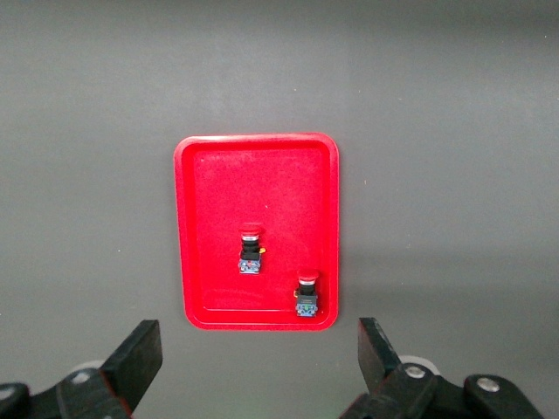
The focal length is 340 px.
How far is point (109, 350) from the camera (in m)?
0.644
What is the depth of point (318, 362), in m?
0.622
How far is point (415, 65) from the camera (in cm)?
53.0
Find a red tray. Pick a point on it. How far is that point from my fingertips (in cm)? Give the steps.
Where the fingertips would meet: pixel (260, 341), depth ≈ 16.4 cm
Red tray: pixel (268, 181), depth ≈ 57.1 cm
Forward = object depth − fingertip depth = 57.1 − 16.4 = 40.7 cm
Right of the fingertips ≈ -1.3 cm
Down from the fingertips ≈ -11.6 cm
Distance = √(forward² + right² + down²) = √(40.7² + (-1.3)² + (-11.6)²) = 42.3 cm
